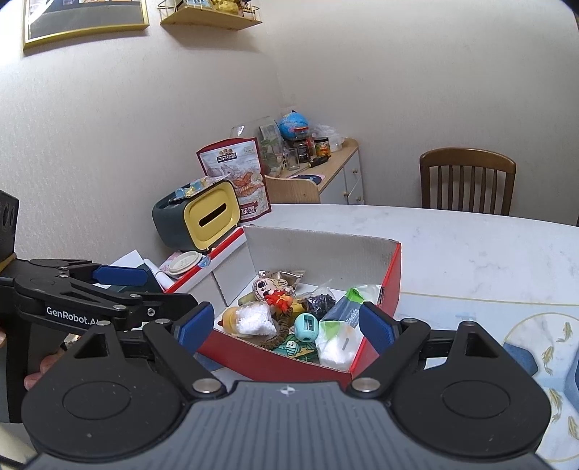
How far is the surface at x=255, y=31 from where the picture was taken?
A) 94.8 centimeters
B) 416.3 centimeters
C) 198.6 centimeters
A)
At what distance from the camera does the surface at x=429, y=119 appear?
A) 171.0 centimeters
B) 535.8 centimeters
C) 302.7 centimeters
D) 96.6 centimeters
D)
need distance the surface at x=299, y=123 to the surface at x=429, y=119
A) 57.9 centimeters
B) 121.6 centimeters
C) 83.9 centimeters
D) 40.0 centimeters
A)
